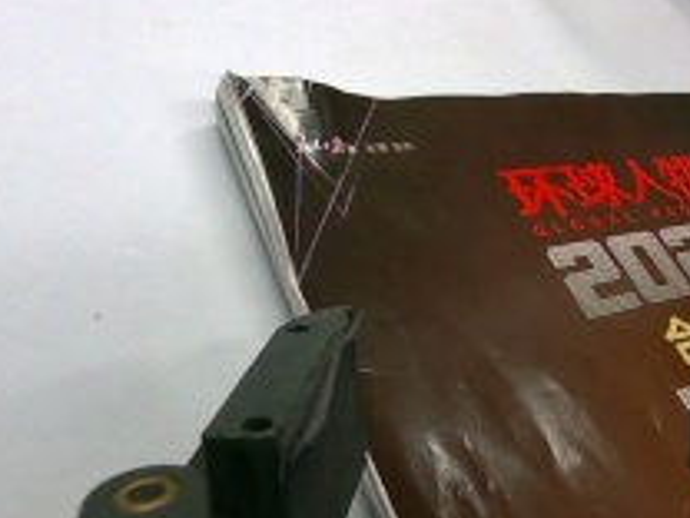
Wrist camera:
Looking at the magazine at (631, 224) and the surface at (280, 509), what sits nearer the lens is the surface at (280, 509).
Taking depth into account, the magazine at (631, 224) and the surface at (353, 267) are 3 in apart.
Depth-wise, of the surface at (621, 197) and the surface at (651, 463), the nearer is the surface at (651, 463).
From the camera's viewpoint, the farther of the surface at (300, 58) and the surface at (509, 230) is the surface at (300, 58).
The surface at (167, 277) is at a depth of 6 in.
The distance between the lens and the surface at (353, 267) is 6 in.
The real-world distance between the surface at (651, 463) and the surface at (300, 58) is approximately 6 in.
